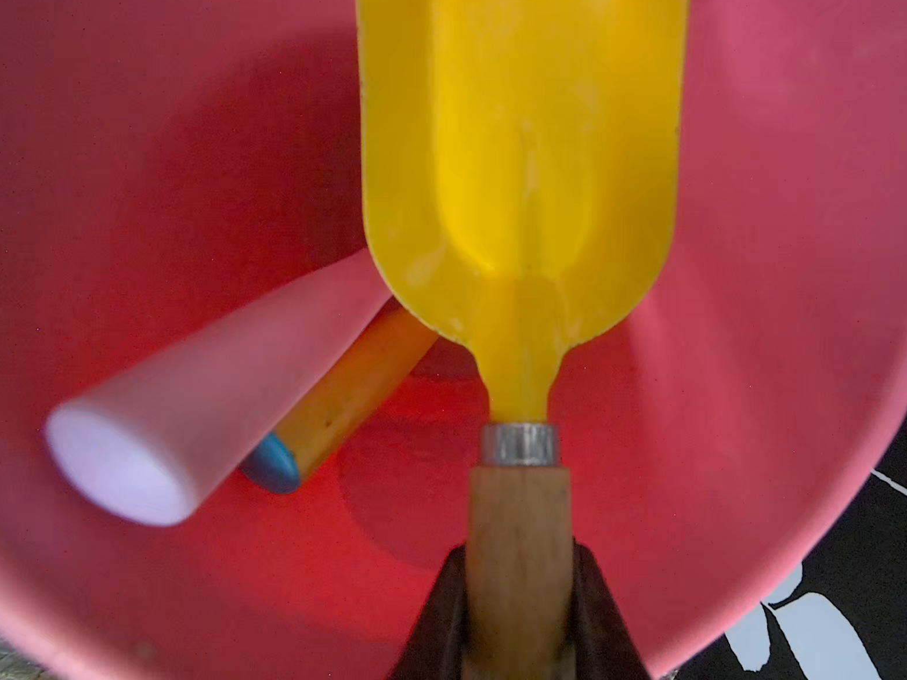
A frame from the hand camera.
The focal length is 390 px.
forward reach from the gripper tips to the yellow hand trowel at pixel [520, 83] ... 4 cm
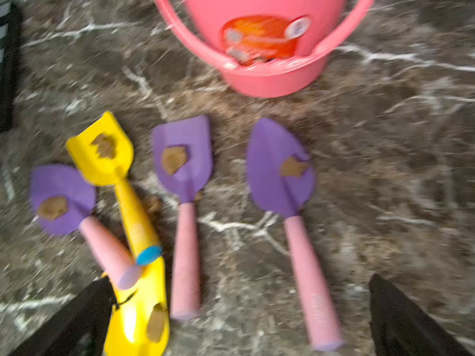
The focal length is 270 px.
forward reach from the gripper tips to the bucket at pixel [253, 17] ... 18 cm
